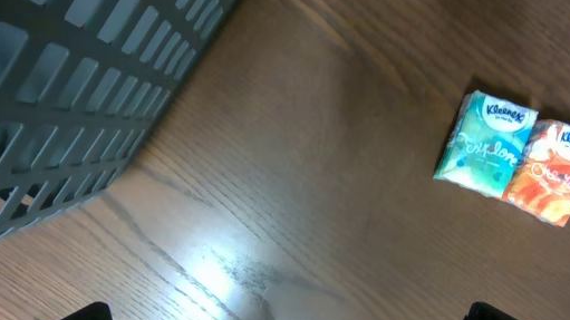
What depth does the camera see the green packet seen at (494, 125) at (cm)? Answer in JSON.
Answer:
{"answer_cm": 28.1}
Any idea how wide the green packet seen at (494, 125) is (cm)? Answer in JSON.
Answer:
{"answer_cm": 5.4}
